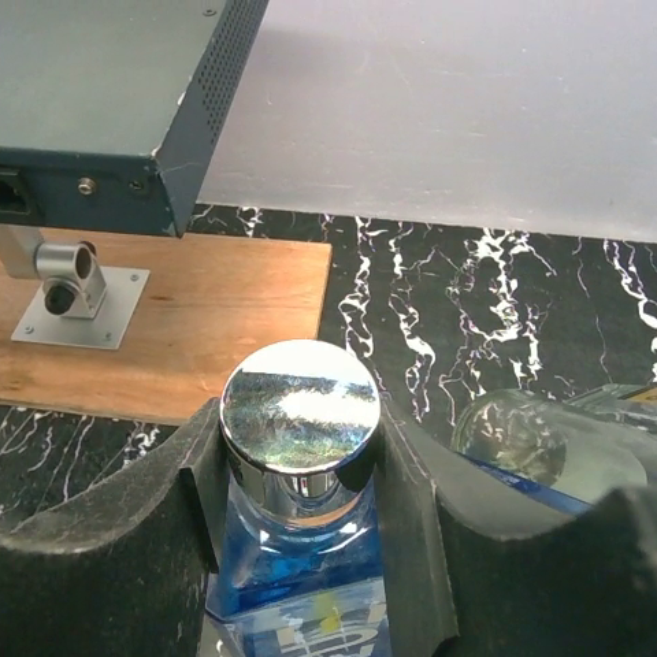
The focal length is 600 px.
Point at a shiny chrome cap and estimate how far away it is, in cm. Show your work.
Pixel: (300, 396)
Edges: (300, 340), (300, 523)
Size in pixels = 523 - 340 = 183 px
Actual size ≈ 4.0 cm
Distance = focal length * actual size / size in pixels = 600 * 4.0 / 183 = 13.1 cm
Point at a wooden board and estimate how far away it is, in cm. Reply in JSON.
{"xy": [232, 297], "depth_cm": 55.6}
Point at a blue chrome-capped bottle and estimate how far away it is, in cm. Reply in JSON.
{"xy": [296, 602], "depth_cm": 14.3}
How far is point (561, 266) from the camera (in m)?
0.60
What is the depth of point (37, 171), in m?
0.22
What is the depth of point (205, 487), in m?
0.10
